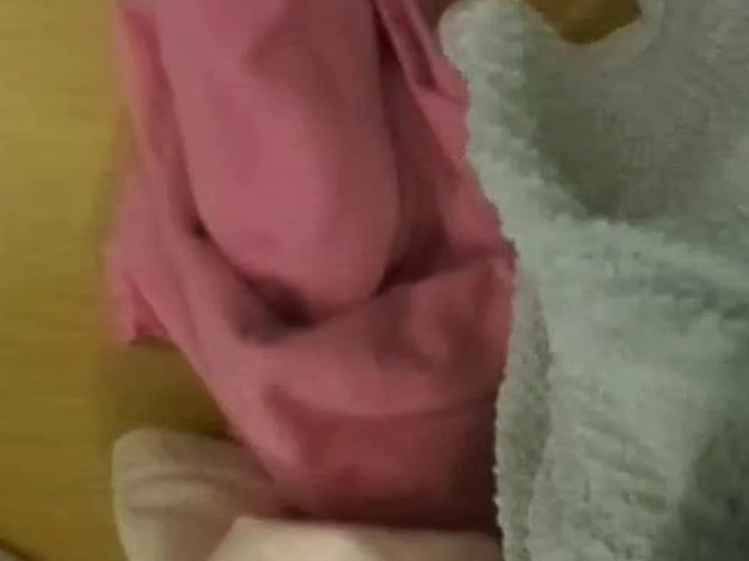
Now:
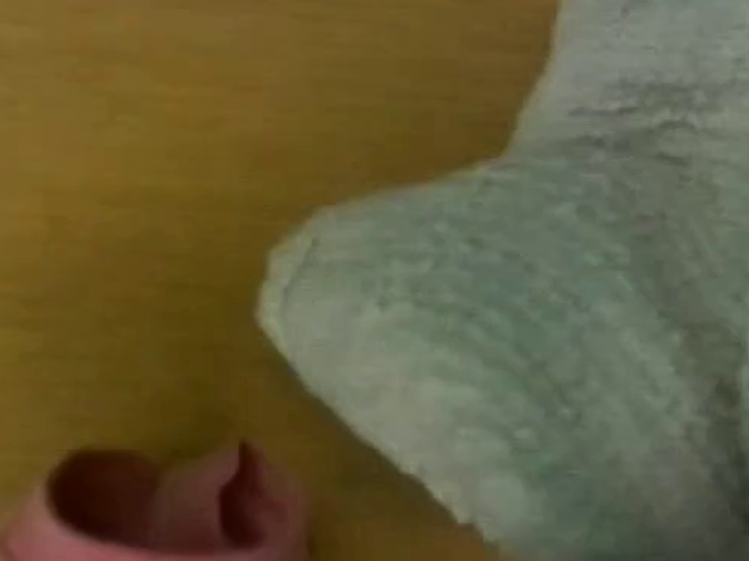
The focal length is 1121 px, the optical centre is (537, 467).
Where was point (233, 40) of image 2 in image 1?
out of view
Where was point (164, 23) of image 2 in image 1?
out of view
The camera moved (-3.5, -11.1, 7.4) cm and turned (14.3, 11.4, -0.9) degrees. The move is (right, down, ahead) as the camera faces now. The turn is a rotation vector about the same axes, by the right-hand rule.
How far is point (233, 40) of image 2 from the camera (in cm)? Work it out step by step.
Match in image 1: out of view, so can't triangulate
Depth by eye ≈ 20.0 cm
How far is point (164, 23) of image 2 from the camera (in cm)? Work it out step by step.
Match in image 1: out of view, so can't triangulate
Depth by eye ≈ 19.9 cm
